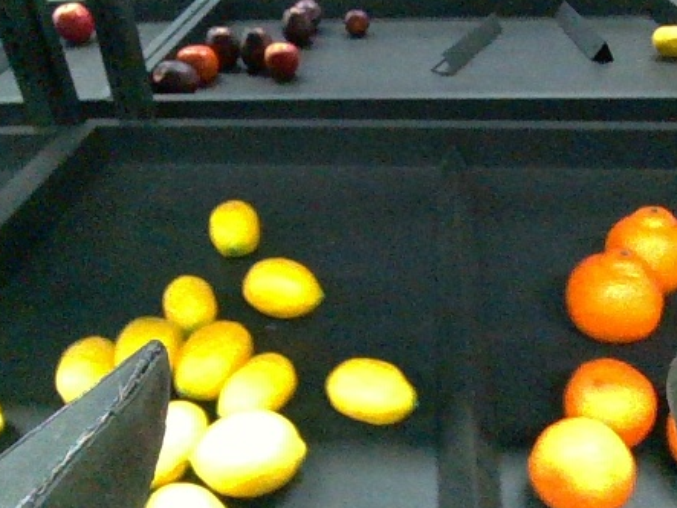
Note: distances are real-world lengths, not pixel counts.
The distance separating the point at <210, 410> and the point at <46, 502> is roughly 51 cm.
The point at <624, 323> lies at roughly 57 cm from the camera.
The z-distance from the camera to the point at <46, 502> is 7 cm.
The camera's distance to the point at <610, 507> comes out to 42 cm.
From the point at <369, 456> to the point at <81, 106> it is 82 cm.
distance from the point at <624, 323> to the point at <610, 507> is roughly 20 cm
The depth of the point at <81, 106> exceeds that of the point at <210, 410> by 48 cm.
